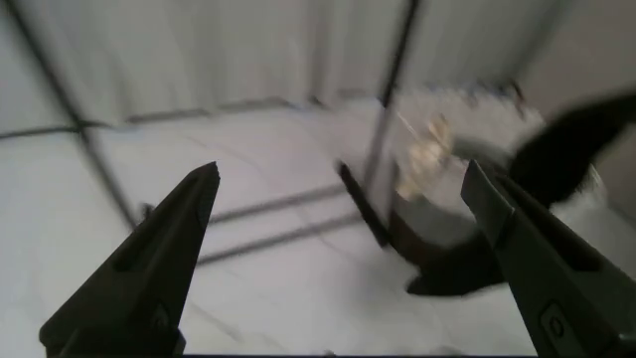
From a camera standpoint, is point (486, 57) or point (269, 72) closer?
point (269, 72)

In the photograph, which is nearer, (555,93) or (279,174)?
(279,174)

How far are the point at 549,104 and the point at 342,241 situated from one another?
1.194 m

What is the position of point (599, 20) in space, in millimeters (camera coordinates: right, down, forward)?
(1123, -636, 1265)

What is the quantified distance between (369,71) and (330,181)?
0.650m

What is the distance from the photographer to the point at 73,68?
1.172 metres

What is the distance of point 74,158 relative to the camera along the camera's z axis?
124.3 cm

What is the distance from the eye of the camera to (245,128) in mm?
1472

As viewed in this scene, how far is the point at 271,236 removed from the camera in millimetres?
1083

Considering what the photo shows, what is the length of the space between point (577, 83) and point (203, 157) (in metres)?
1.611

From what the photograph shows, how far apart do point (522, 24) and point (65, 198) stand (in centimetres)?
215.7

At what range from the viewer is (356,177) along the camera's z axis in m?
1.317

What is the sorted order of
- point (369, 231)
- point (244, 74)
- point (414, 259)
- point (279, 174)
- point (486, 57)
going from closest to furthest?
1. point (414, 259)
2. point (369, 231)
3. point (279, 174)
4. point (244, 74)
5. point (486, 57)

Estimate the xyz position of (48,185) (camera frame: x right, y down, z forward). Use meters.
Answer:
(-0.958, 0.016, 1.142)

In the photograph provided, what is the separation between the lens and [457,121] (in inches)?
37.97

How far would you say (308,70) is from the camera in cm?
145.0

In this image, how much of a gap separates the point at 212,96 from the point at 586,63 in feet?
5.171

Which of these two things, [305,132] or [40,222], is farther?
[305,132]

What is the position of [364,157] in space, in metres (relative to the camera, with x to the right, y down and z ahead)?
(0.210, -0.101, 1.405)

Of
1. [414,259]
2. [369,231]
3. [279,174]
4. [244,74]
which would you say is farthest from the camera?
[244,74]

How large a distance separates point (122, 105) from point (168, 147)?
24.2 cm

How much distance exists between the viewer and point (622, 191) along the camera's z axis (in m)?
1.286

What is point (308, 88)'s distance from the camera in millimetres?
1505
